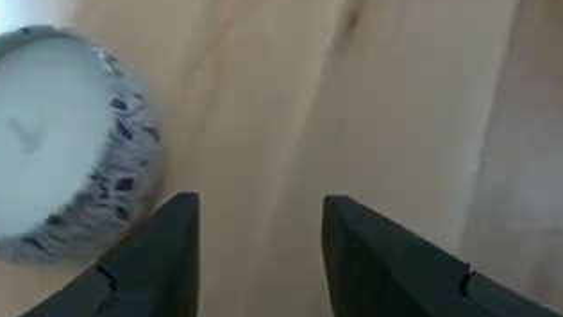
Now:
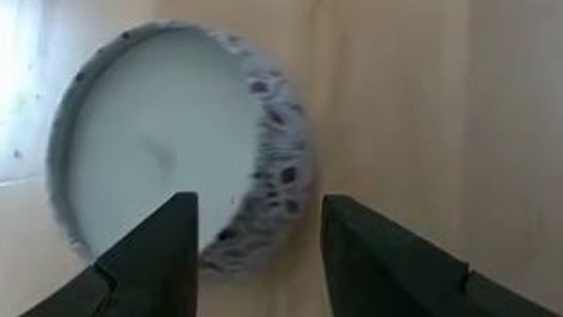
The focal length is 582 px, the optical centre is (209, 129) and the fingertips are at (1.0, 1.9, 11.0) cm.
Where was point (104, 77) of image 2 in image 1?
out of view
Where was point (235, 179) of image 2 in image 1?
[76, 176]
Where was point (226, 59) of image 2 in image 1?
[98, 73]
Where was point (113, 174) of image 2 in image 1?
out of view
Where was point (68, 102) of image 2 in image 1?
out of view
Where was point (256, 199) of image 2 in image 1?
[88, 197]
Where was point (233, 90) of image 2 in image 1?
[96, 101]
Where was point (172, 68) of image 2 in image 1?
[55, 69]
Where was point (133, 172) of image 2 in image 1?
out of view
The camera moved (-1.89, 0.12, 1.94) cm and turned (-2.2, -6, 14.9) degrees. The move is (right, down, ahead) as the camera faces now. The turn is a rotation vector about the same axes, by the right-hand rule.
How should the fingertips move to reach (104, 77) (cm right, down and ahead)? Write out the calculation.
In image 1: out of view, so can't triangulate
Depth ≈ 14.2 cm
Right of the camera = (x - centre x) * depth / focal length = (104 - 209) * 14.2 / 582 = -2.6 cm
Down from the camera = (y - centre y) * depth / focal length = (77 - 129) * 14.2 / 582 = -1.3 cm
From the fingertips = (right, down, depth) - fingertips = (-2.6, -1.3, 14.2) - (1.0, 1.9, 11.0) = (-3.6, -3.2, 3.2) cm
Between the fingers? no
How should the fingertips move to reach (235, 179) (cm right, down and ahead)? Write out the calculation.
In image 1: (76, 176)
Lens distortion: small
With the camera's turn undone = (76, 176) rotated by (2.2, 6, -14.9) degrees = (152, 177)
Disparity in x = 152 - 235 = -83 px
Pixels from centre = 152 - 209 = -57 px
Depth = (focal length * move right - pixels from centre * move ahead) / disparity = (582 * (-1.89) - (-57) * 1.94) / (-83) = (-1099.98 - (-110.58)) / (-83) = -989.4 / (-83) = 11.9 cm
Right of the camera = (x - centre x) * depth / focal length = (235 - 209) * 11.9 / 582 = 0.5 cm
Down from the camera = (y - centre y) * depth / focal length = (179 - 129) * 11.9 / 582 = 1.0 cm
From the fingertips = (right, down, depth) - fingertips = (0.5, 1.0, 11.9) - (1.0, 1.9, 11.0) = (-0.5, -0.9, 0.9) cm
Between the fingers? maybe
